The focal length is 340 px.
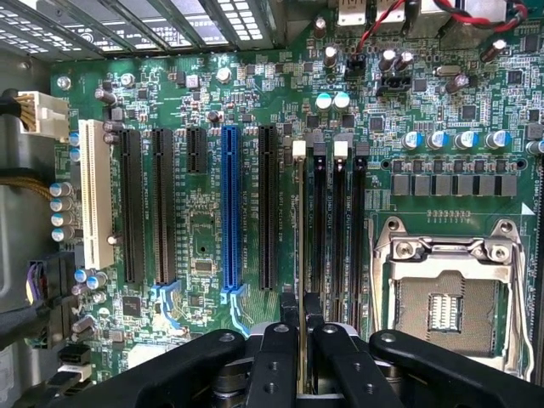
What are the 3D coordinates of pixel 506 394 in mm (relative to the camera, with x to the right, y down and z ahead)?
(51, 41, 72)

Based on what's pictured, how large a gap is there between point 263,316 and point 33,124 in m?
0.17

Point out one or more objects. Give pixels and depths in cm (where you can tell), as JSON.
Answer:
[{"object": "open processor socket", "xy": [446, 298], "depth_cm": 17.7}, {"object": "white latches", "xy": [298, 150], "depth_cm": 16.5}, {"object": "ram", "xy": [300, 255]}, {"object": "green motherboard", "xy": [205, 246], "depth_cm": 19.8}]

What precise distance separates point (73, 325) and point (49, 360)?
0.114 ft

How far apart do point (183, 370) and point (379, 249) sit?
12.6 centimetres

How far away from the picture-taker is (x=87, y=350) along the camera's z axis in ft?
0.70

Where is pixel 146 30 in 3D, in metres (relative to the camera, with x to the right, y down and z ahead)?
(-0.062, -0.088, 0.164)

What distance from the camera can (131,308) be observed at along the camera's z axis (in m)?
0.21

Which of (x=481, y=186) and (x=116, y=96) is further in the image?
(x=116, y=96)

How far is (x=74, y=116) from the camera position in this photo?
0.664 feet

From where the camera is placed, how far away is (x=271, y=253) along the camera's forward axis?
18.5 cm

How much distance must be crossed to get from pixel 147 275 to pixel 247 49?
0.476 feet

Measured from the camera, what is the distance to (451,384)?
0.266ft

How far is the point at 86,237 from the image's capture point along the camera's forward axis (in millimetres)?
192

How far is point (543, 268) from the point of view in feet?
0.55

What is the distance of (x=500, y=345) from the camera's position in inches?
6.90

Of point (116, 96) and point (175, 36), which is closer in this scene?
point (175, 36)

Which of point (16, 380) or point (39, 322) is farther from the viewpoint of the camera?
point (16, 380)
